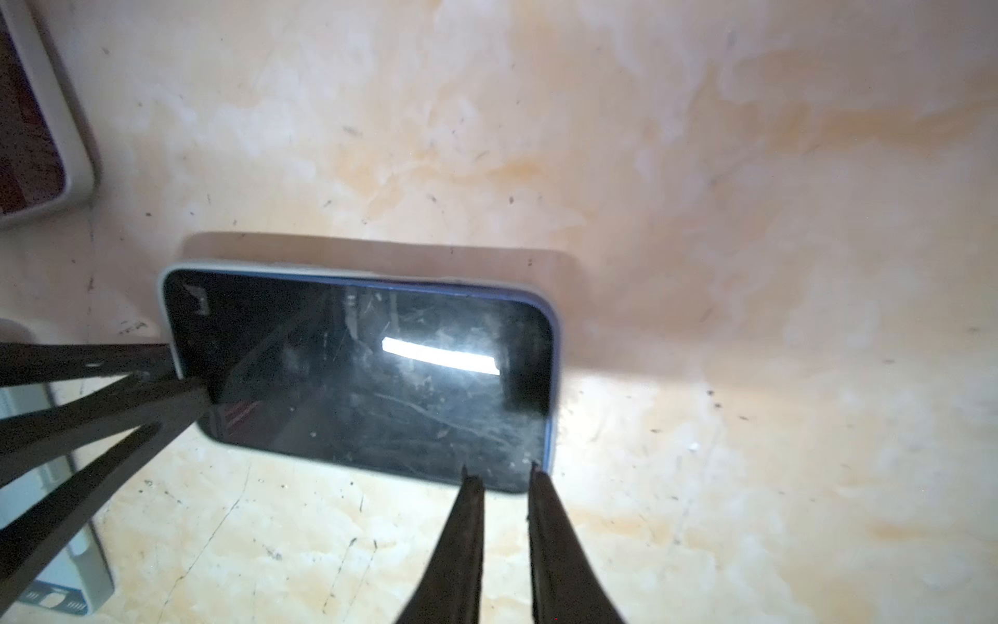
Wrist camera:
**Check the distance from my fingertips to the phone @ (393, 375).**
Approximately 2.2 in.

